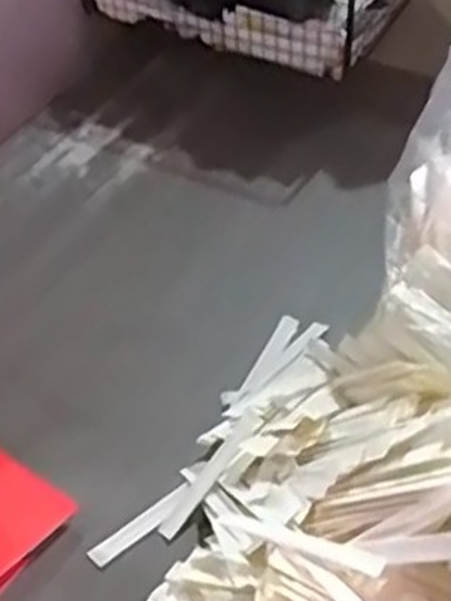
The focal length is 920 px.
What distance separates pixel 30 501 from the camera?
0.529 m

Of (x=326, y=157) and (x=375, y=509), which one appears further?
(x=326, y=157)

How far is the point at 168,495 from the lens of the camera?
1.814 ft

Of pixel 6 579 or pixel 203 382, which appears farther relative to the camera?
pixel 203 382

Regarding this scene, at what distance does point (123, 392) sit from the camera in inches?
24.12

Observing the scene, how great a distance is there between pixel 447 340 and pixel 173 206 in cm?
29.1

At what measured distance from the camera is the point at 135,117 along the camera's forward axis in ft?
2.805

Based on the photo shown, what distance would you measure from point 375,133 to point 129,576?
0.437 meters

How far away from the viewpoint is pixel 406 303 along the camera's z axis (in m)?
0.553

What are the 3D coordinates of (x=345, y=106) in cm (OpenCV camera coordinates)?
(10.2, -16.4, 79.7)

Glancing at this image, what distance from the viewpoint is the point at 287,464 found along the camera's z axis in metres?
0.524

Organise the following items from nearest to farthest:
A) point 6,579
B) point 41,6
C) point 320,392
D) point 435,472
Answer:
point 435,472 < point 6,579 < point 320,392 < point 41,6

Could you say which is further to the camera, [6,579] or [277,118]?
[277,118]

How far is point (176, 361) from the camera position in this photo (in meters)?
0.630

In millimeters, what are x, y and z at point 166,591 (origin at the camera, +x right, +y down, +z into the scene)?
(-31, 155, 478)

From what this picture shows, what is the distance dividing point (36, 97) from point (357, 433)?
0.489 meters

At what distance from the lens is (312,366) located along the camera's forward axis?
613mm

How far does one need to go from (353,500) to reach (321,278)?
0.247m

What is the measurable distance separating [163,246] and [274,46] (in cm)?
20.8

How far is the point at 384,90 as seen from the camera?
78.4 cm

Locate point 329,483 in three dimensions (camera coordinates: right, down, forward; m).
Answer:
(0.055, 0.097, 0.483)

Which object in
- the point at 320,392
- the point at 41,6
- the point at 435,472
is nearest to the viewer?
the point at 435,472

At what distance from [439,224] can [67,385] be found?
0.869 feet
